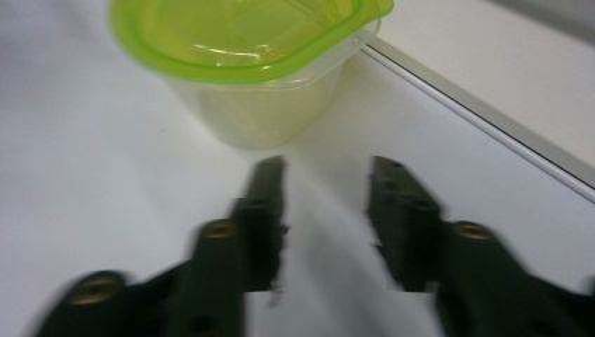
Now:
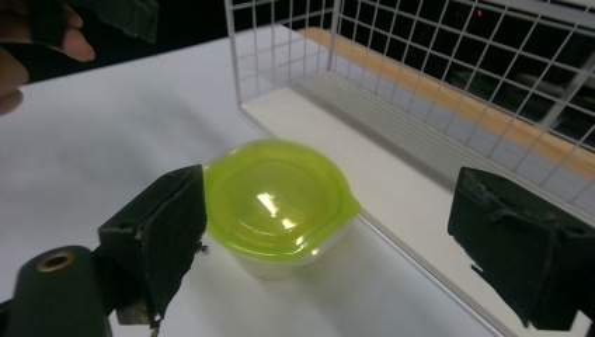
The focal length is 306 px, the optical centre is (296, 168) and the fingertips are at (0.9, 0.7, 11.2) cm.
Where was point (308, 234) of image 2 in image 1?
[293, 49]
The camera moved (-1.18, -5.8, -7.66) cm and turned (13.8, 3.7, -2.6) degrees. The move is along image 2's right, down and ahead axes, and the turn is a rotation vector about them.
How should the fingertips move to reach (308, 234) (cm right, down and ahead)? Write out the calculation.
In image 1: (293, 49)
Lens distortion: small
Corrected for the turn = (293, 49) rotated by (-13.8, -3.7, 2.6) degrees = (277, 127)
Parallax in y = 127 - 234 = -107 px
Pixels from centre = 127 - 168 = -41 px
Depth = (focal length × move down - pixels from centre × move ahead) / parallax = (306 × (-5.8) - (-41) × (-7.66)) / (-107) = (-1774.8 - 314.06) / (-107) = -2088.86 / (-107) = 19.5 cm
Right of the camera = (x - centre x) × depth / focal length = (308 - 296) × 19.5 / 306 = 0.8 cm
Down from the camera = (y - centre y) × depth / focal length = (234 - 168) × 19.5 / 306 = 4.2 cm
From the fingertips = (right, down, depth) - fingertips = (0.8, 4.2, 19.5) - (0.9, 0.7, 11.2) = (-0.1, 3.5, 8.3) cm
If I closed now, would that point be between the fingertips? no
